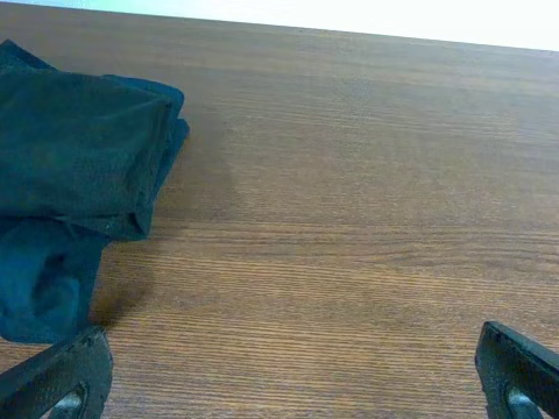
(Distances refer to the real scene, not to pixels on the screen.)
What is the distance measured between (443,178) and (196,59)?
322mm

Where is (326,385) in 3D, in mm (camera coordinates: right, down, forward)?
(27, 100, 212)

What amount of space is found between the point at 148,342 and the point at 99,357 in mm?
144

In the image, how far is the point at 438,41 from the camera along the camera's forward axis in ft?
1.80

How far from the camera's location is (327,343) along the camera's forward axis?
0.23 meters

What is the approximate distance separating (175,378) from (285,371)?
0.06m

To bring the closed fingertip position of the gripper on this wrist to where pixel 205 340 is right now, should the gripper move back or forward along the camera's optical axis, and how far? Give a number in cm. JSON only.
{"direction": "forward", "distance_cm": 13.3}

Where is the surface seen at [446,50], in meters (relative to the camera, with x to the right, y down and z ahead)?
(0.239, -0.227, 0.527)

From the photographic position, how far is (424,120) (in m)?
0.40

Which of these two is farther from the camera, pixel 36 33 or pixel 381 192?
pixel 36 33

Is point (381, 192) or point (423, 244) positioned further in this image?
point (381, 192)

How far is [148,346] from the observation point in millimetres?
224

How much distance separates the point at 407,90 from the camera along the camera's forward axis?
0.44 metres

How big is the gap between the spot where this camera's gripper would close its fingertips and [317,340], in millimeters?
144

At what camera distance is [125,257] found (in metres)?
0.27

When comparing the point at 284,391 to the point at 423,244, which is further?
the point at 423,244

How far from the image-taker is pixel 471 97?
0.44 metres

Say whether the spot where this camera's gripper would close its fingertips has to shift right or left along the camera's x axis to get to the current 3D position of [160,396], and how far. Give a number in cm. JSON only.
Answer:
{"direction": "left", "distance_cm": 6.8}

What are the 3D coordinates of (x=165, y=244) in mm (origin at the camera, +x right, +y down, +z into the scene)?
(-81, 25, 275)

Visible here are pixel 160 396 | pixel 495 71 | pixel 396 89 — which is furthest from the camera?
pixel 495 71

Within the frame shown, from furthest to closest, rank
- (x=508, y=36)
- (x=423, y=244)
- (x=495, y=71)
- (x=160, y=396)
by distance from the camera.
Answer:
(x=508, y=36) → (x=495, y=71) → (x=423, y=244) → (x=160, y=396)

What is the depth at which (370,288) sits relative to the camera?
0.26m

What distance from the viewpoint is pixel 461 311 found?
24.6 centimetres

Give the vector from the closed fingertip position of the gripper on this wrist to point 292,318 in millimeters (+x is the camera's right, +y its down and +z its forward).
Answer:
(5, 35, 144)

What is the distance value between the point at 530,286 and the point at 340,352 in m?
0.15

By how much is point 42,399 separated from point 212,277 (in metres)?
0.18

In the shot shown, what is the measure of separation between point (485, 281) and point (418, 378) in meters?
0.10
